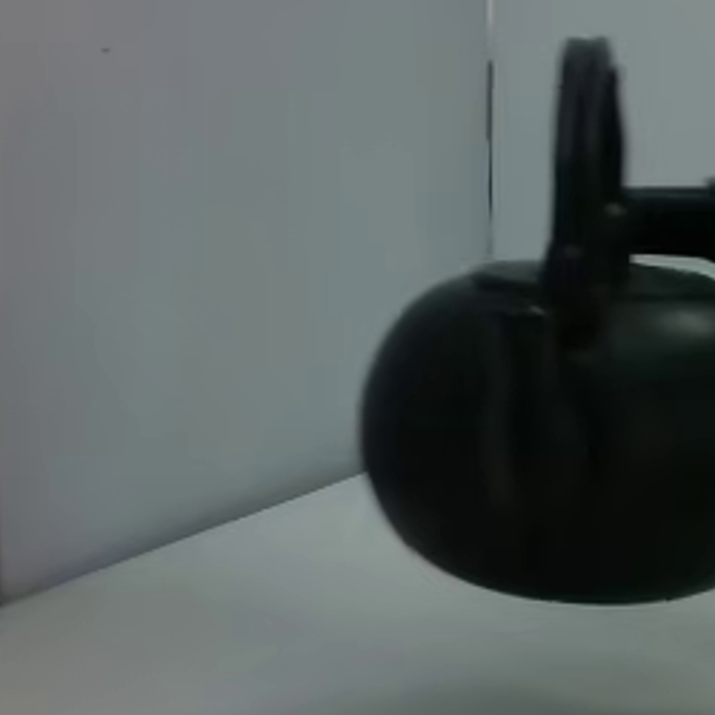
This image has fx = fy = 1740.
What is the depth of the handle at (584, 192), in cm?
44.1
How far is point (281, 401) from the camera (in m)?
0.820
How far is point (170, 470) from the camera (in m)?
0.754
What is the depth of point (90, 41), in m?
0.683
